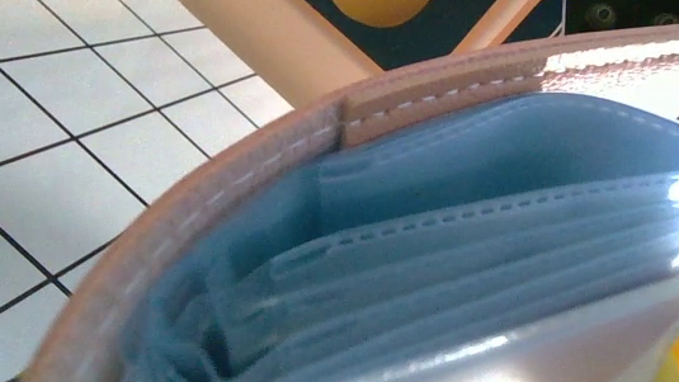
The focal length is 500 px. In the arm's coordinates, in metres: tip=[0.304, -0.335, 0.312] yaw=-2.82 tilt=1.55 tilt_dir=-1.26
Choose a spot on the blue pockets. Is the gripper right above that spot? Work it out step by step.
Blue pockets: pixel (482, 243)
Where the gripper would land: (411, 313)
Error right in the image ≈ -0.012 m (measured in the arm's xy plane; from this camera angle, the point appears right of the landing spot)
Error up in the image ≈ -0.017 m (measured in the arm's xy plane; from this camera angle, the point appears above the landing spot)
Image right, in the arm's axes = (cos(yaw), sin(yaw)) = (cos(-2.82), sin(-2.82)) = (-0.949, -0.316)
Image up, in the arm's axes = (-sin(yaw), cos(yaw)) = (0.316, -0.949)
Move = error right * image right + error up * image up = -0.012 * (-0.949, -0.316) + (-0.017) * (0.316, -0.949) = (0.006, 0.020) m
Target = tip + move = (0.304, -0.335) + (0.006, 0.020) = (0.310, -0.315) m
Length of the move = sqrt(0.006^2 + 0.020^2) = 0.021 m
Lined up (within 0.02 m)? 0.021 >= 0.02, so no
